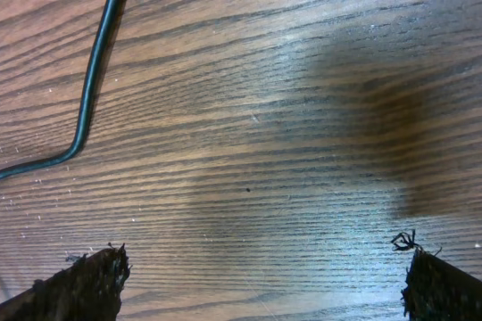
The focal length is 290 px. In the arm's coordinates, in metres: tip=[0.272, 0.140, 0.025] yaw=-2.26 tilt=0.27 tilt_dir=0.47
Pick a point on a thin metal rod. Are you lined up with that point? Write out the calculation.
Thin metal rod: at (13, 172)
Where the gripper would land: (289, 214)
Gap right in the image ≈ -0.162 m
Gap up in the image ≈ 0.003 m
Image right, in the arm's axes = (cos(yaw), sin(yaw)) = (cos(-2.26), sin(-2.26)) = (-0.636, -0.772)
Image up, in the arm's axes = (-sin(yaw), cos(yaw)) = (0.772, -0.636)
Move = gap right × image right + gap up × image up = -0.162 × (-0.636, -0.772) + 0.003 × (0.772, -0.636) = (0.105, 0.123) m
Target = tip + move = (0.272, 0.140) + (0.105, 0.123) = (0.377, 0.263) m
Distance to move = √(0.105² + 0.123²) = 0.162 m
Lined up (within 0.02 m)? 0.162 ≥ 0.02, so no
